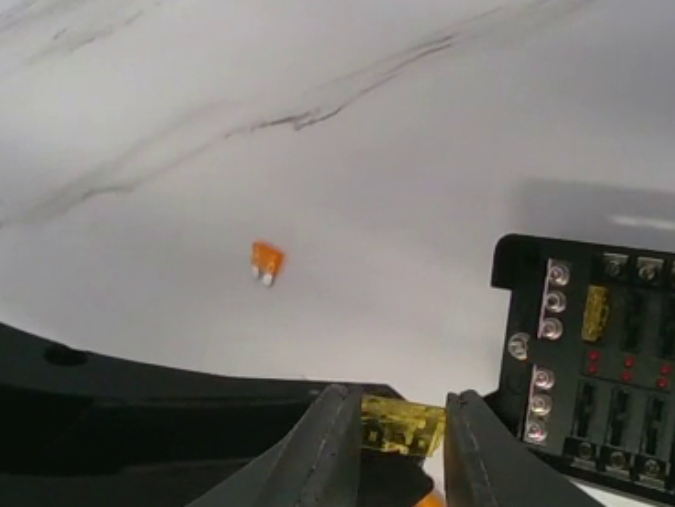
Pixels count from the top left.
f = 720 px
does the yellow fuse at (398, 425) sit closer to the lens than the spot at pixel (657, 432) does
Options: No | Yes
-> Yes
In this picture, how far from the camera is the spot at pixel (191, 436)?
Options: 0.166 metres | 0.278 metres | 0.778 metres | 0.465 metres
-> 0.166 metres
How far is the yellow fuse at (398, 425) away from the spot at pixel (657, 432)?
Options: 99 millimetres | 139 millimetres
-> 139 millimetres
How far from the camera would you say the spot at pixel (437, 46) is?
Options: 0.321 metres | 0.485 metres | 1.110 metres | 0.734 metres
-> 0.321 metres
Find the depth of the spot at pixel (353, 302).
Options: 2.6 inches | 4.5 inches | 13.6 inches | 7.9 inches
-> 13.6 inches
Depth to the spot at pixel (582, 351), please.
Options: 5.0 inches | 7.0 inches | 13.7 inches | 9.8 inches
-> 9.8 inches
